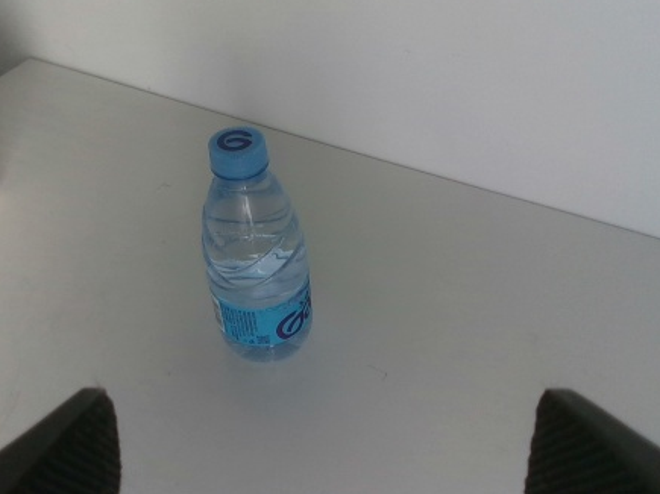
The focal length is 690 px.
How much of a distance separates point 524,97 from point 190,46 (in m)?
0.314

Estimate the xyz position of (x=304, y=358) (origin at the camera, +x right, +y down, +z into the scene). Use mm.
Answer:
(-18, 76, 469)

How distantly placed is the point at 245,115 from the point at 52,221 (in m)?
0.213

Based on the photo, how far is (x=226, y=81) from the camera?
65.6 cm

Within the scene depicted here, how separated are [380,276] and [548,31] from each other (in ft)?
0.679

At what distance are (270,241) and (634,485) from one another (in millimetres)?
315

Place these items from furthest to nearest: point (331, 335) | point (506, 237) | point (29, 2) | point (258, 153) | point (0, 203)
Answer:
1. point (29, 2)
2. point (0, 203)
3. point (506, 237)
4. point (331, 335)
5. point (258, 153)

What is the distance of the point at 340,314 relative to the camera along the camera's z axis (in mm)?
496

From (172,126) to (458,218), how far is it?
0.297m

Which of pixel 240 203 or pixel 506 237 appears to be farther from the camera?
pixel 506 237

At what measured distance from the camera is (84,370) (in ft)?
1.519

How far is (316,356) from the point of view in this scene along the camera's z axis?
1.542 feet

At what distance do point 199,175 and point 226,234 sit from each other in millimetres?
240

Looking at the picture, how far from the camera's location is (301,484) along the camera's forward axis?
0.404 metres

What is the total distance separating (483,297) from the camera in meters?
0.505

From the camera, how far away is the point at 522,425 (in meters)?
0.430

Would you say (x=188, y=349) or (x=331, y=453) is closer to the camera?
(x=331, y=453)

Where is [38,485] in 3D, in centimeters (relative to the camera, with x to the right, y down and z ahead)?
(-3.6, 3.0, 8.4)

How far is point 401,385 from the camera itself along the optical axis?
17.77 inches

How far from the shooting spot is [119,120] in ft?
2.244

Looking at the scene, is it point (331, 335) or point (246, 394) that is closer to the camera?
point (246, 394)

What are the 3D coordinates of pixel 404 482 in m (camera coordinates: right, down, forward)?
(0.043, 0.137, 0.403)

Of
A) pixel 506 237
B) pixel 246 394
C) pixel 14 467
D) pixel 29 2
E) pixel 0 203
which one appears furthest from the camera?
pixel 29 2
